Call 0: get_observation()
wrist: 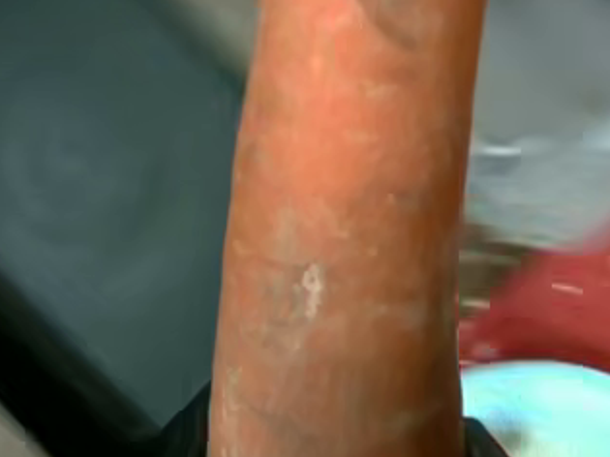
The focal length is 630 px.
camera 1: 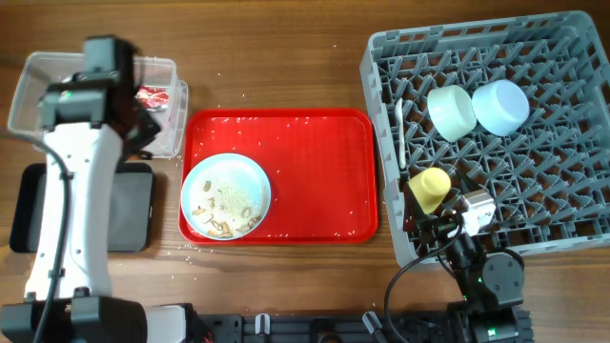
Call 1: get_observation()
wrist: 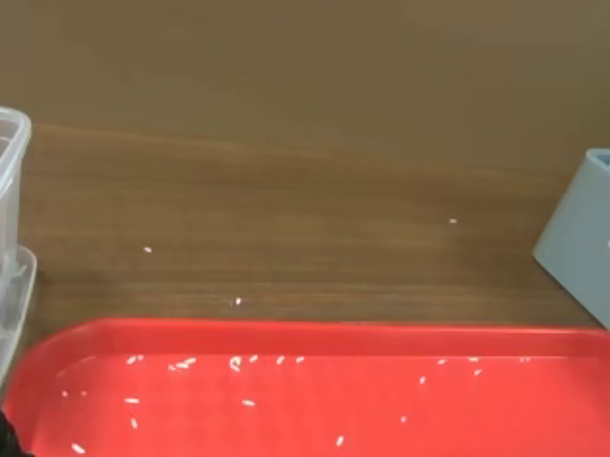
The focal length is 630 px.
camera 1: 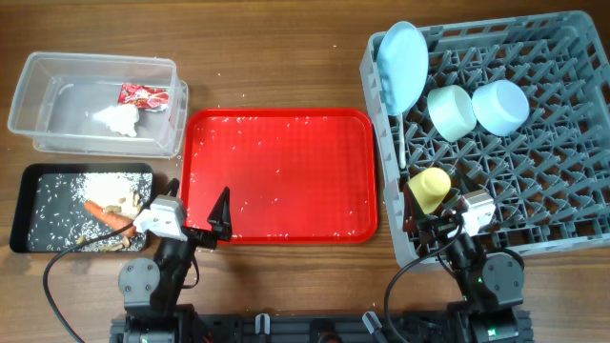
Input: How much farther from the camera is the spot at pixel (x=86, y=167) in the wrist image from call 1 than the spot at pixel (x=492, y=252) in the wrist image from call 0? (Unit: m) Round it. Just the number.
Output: 0.23
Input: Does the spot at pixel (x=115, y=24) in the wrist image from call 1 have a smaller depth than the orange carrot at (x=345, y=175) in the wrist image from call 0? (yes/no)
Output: No
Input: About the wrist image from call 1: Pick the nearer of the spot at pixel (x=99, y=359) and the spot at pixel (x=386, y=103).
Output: spot at pixel (x=99, y=359)
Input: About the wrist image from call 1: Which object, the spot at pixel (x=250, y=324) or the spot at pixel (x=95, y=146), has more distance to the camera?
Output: spot at pixel (x=95, y=146)
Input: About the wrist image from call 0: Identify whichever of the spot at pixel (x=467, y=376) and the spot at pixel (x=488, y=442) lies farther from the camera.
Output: spot at pixel (x=467, y=376)
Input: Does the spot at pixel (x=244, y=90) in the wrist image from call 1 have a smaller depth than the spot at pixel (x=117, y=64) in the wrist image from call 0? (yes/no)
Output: No
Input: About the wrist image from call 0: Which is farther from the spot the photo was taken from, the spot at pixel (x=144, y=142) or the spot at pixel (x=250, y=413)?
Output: spot at pixel (x=144, y=142)
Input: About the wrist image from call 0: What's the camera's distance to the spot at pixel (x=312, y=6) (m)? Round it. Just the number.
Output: 0.08
